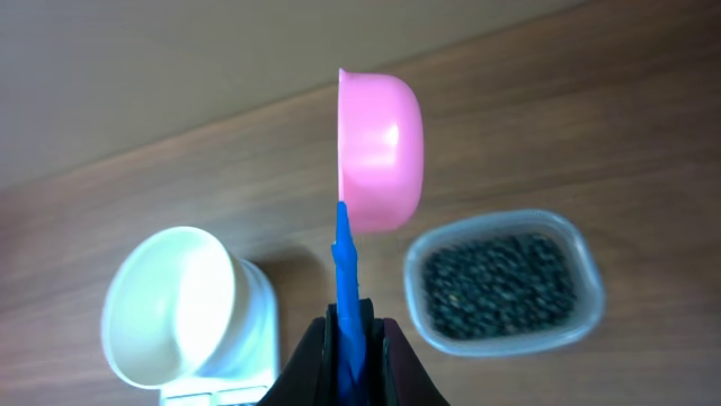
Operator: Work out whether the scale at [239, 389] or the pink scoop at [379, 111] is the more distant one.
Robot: the scale
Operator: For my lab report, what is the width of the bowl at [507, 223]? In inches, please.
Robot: about 6.3 inches
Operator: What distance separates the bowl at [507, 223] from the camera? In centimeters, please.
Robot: about 34.4 centimeters
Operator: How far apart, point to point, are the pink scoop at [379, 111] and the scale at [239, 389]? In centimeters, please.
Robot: about 39.2 centimeters
